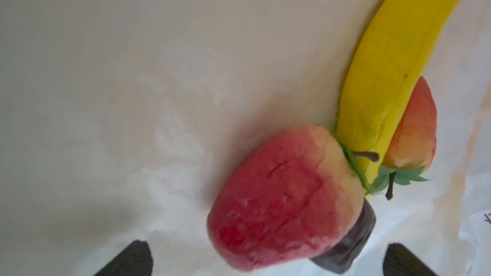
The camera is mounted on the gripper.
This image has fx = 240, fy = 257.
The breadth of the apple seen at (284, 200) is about 6 centimetres.
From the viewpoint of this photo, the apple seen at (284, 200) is 10 centimetres away.
